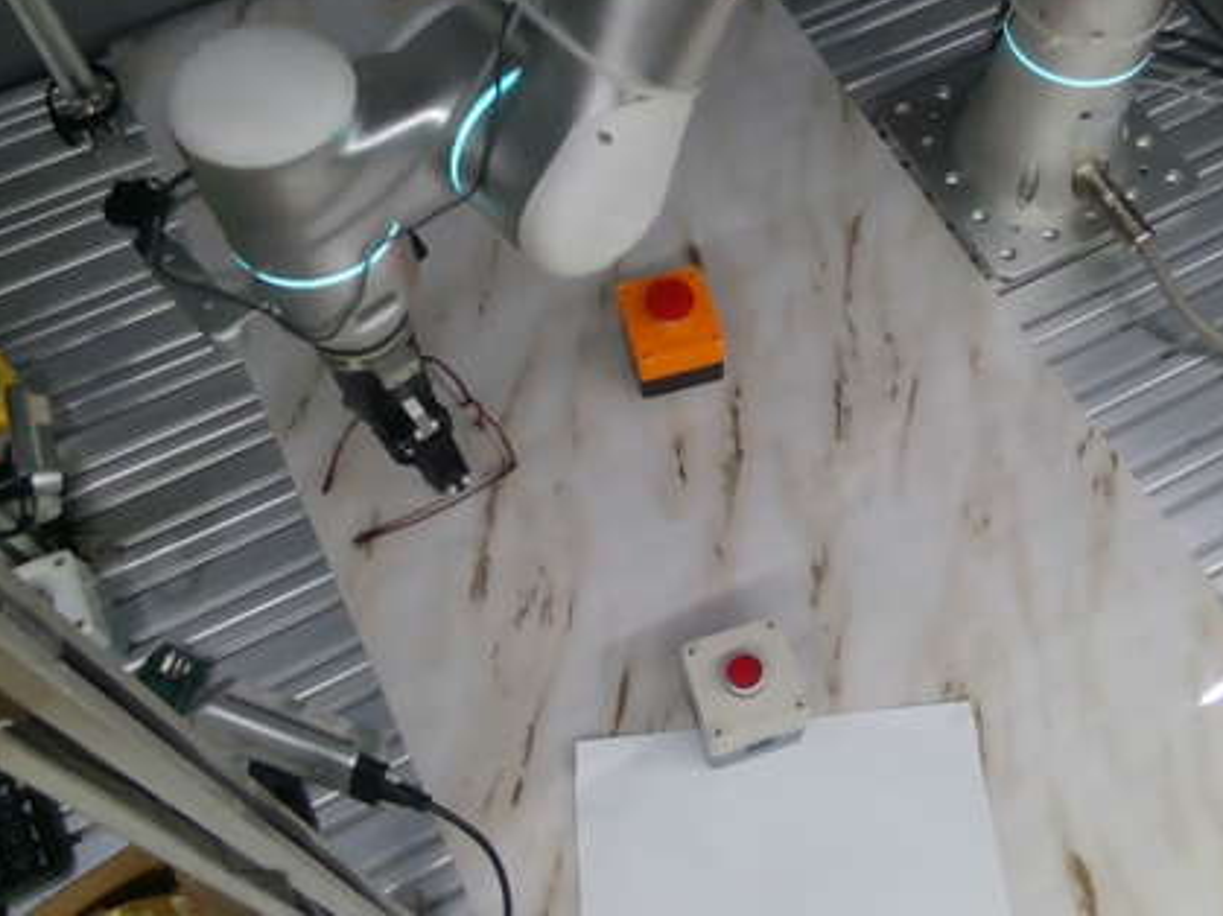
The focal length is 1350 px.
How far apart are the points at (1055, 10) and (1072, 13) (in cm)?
1.4
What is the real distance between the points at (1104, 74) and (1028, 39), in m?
0.07
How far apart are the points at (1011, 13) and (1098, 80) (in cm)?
8.9
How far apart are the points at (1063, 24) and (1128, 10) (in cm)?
4.9
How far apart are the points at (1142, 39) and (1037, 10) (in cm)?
8.8
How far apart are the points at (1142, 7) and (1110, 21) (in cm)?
2.5
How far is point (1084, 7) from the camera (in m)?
1.02
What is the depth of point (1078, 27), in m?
1.03
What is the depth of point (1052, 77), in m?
1.09
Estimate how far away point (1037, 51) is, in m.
1.07
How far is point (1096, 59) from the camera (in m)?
1.06
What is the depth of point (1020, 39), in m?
1.08
